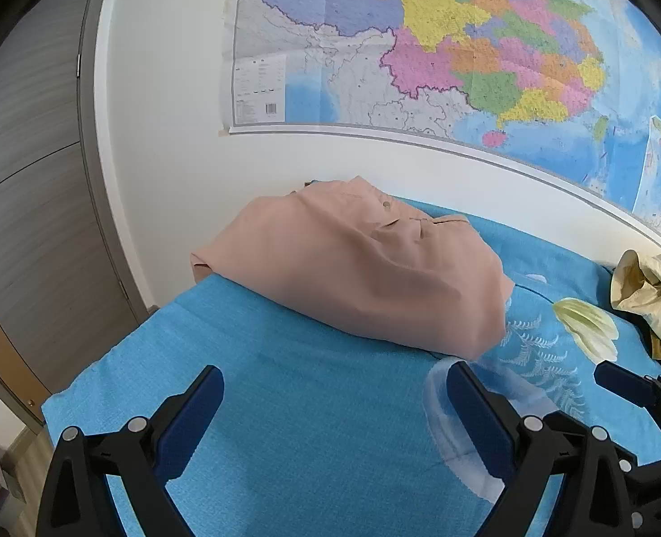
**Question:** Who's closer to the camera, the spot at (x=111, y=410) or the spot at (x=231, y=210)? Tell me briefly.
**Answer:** The spot at (x=111, y=410) sits closer.

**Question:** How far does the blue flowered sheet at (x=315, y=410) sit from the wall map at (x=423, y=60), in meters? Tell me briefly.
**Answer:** It comes to 0.449m.

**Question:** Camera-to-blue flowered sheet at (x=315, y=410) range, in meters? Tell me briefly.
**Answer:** 0.167m.

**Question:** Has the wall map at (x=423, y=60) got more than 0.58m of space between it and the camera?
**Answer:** no

